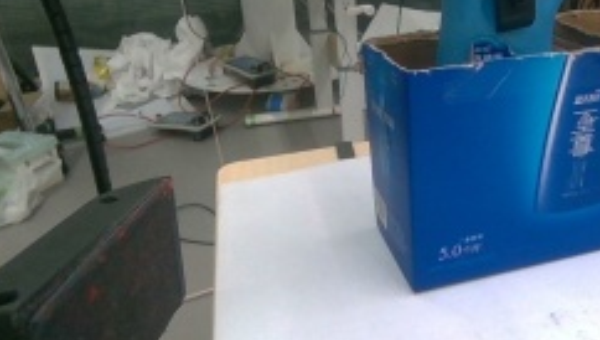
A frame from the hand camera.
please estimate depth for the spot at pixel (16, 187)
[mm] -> 2932
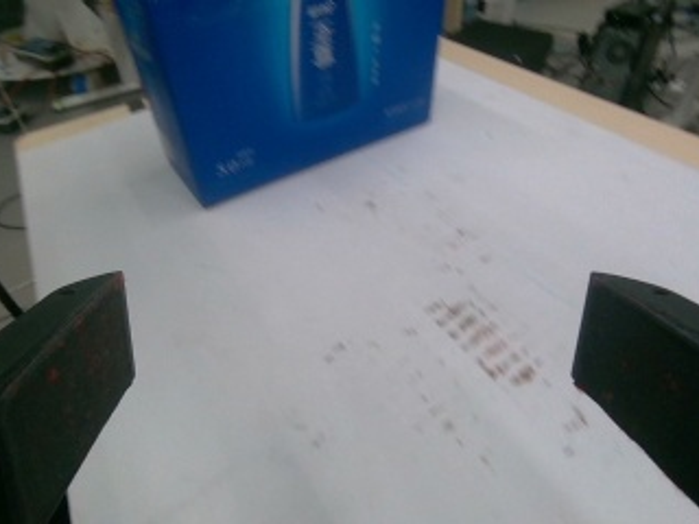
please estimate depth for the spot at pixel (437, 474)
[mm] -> 245
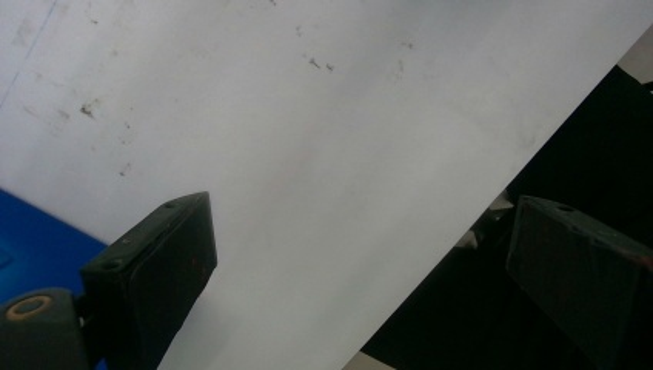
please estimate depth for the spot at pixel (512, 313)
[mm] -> 449
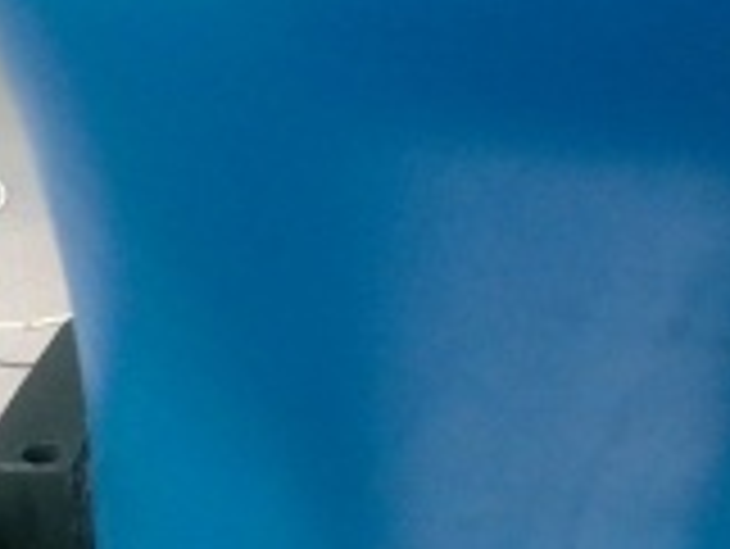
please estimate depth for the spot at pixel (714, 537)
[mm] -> 62
